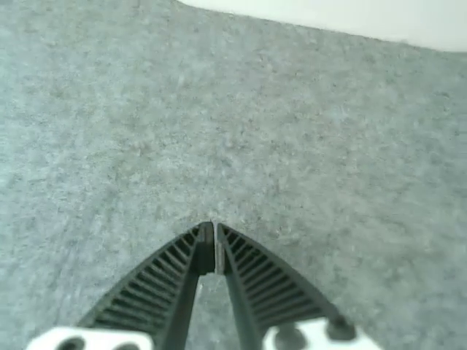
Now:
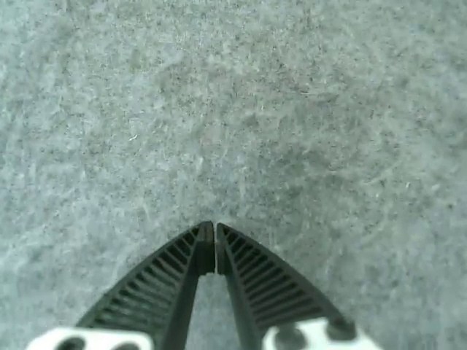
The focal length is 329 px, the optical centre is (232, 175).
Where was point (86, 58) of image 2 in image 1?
[124, 211]
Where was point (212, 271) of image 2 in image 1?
on the gripper
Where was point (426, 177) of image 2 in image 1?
[367, 303]
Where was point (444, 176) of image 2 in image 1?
[380, 303]
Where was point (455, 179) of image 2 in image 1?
[389, 305]
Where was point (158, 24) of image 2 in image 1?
[175, 188]
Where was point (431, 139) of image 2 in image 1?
[368, 274]
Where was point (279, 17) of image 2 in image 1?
[257, 184]
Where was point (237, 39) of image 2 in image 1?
[228, 198]
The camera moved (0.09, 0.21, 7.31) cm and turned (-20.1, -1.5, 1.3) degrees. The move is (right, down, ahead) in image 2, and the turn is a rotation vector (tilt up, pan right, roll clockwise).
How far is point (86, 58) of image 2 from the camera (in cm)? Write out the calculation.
Match in image 1: (124, 211)
Lens distortion: small
Without the rotation = (124, 211) rotated by (20.1, 1.5, -1.3) degrees = (131, 96)
Disparity in x = 131 - 86 = 45 px
Pixels from centre = 131 - 232 = -101 px
Depth = (focal length × move right - pixels from centre × move ahead) / disparity = (329 × 0.09 - (-101) × 7.31) / 45 = (29.61 - (-738.31)) / 45 = 767.92 / 45 = 17.1 cm
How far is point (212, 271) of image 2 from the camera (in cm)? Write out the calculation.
Match in image 1: it moves with the camera, so can't triangulate
Estimated depth ≈ 12.5 cm
